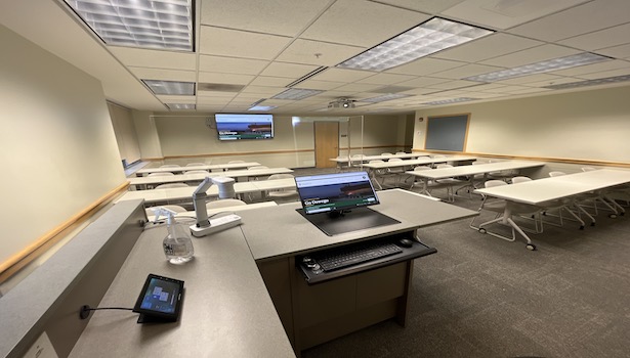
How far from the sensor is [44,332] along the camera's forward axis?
22.8 inches

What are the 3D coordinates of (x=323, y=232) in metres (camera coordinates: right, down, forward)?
(0.05, 0.33, 1.41)

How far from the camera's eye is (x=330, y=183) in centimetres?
162

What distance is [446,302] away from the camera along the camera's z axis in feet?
6.73

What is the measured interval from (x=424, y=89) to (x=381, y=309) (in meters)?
3.84

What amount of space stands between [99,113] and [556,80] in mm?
6739

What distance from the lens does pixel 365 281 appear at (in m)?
1.66

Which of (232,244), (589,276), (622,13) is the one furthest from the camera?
(589,276)

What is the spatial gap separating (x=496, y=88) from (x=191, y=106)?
6841mm

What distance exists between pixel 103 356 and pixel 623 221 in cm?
643

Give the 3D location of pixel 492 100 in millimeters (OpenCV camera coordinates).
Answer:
(4676, -2068, 6012)

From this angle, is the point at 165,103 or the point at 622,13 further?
the point at 165,103

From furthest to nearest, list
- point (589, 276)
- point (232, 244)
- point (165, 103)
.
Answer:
point (165, 103) > point (589, 276) > point (232, 244)

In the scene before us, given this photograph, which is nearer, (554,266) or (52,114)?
(52,114)

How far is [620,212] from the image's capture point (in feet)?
13.4

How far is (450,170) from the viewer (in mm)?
4766

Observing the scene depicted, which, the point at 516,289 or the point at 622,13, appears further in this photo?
the point at 516,289

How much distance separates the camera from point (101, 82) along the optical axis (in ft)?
10.1

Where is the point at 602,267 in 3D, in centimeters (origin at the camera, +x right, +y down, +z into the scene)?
(316, 97, 250)

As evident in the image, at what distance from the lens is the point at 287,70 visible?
2729mm

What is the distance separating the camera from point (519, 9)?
1481 mm

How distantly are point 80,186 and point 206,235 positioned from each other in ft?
6.18

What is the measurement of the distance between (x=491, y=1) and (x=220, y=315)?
218 cm
